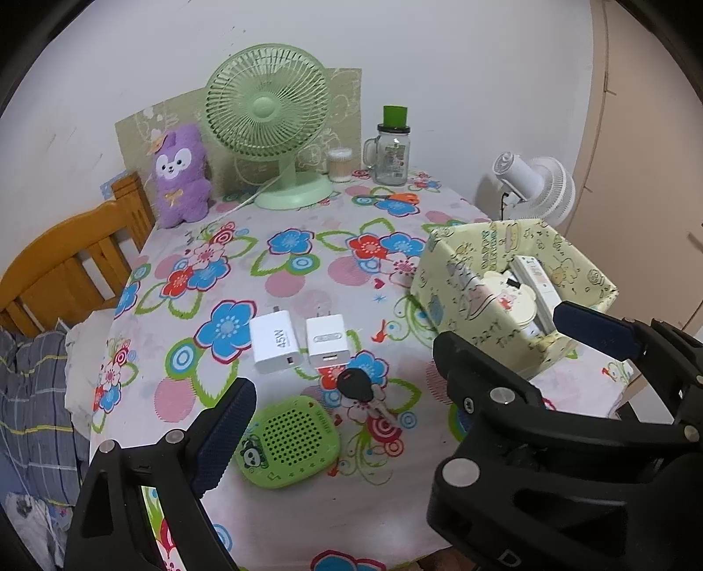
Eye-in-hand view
To keep a napkin apart from the white fan seen at (540, 189), which side of the photo, right or left, should it be placed on?

left

Panning a tight window horizontally from the green speaker toward the white fan seen at (540, 189): is that a pan to the right or left?

right

If a sensor reports each object's distance from the lens in meters, which reading would be lower, the purple plush or the white fan seen at (540, 189)?

the purple plush

A crop window starts centred on the image; to bring it closer to the purple plush, should it slide left or right?

left

Once the picture is rotated 180 degrees, which would have the larger top-origin y pixel value, the green fan seen at (268, 128) or the green speaker?

the green fan

Viewed upside down, would the green fan seen at (268, 128) look lower in the photo than the green speaker?

yes

